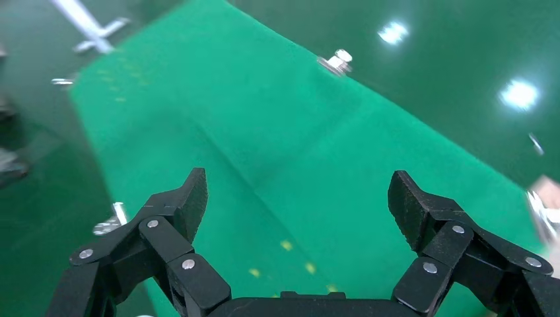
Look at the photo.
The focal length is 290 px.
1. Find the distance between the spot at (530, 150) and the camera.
around 46.8 cm
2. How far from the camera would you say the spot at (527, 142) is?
around 47.5 cm
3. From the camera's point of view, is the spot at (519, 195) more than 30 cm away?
yes
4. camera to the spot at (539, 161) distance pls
around 45.8 cm
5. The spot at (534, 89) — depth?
around 51.0 cm
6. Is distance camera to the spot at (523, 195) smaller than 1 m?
yes
